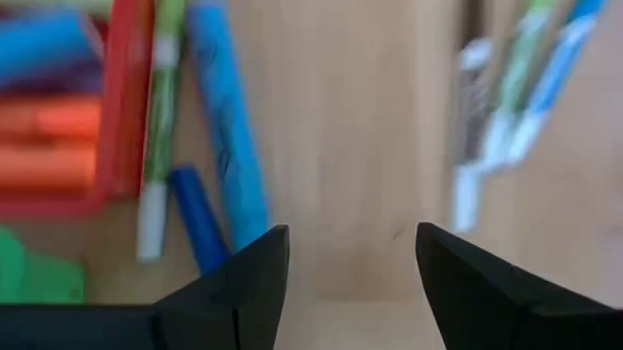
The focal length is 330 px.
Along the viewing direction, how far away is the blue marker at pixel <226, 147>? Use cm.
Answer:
13.0
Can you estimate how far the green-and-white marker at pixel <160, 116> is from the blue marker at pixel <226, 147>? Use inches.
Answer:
1.2
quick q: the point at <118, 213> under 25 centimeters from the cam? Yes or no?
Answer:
Yes
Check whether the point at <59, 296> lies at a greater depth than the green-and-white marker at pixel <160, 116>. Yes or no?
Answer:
No
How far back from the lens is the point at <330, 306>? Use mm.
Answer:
136
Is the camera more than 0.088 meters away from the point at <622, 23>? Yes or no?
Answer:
Yes
